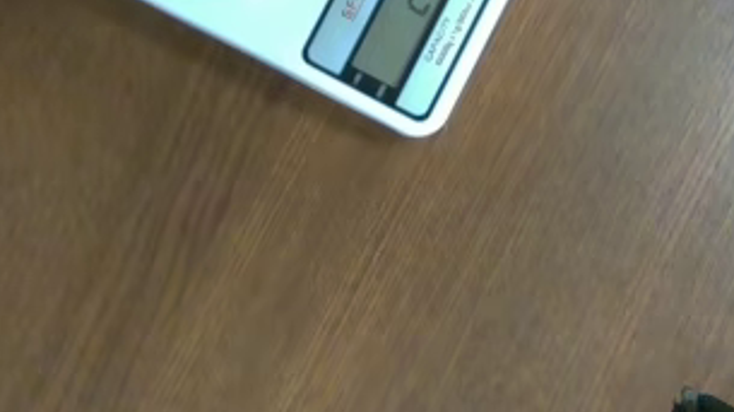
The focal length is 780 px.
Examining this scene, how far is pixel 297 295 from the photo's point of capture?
0.321 m

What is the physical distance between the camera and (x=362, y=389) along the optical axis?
0.320 m

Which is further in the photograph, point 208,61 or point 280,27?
point 208,61

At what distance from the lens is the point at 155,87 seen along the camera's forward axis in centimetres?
32.3

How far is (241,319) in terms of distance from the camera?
1.052ft

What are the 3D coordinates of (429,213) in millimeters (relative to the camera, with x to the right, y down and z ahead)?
(25, 3, 322)

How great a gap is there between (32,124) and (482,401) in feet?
0.718

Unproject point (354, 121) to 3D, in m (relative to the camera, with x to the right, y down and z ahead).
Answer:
(-0.006, -0.035, 0.322)

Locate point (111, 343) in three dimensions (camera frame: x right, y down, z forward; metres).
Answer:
(-0.106, 0.057, 0.320)

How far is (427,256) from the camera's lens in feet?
1.055

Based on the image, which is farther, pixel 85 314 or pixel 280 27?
pixel 85 314

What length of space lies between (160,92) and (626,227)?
19.9 cm

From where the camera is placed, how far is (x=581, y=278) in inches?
12.66

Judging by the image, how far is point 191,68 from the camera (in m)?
0.323

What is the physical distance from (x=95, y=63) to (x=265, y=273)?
4.53 inches

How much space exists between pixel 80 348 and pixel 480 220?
0.172 m

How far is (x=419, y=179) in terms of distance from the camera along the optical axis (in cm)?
32.2

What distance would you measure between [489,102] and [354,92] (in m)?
0.058

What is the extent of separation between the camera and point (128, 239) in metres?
0.321
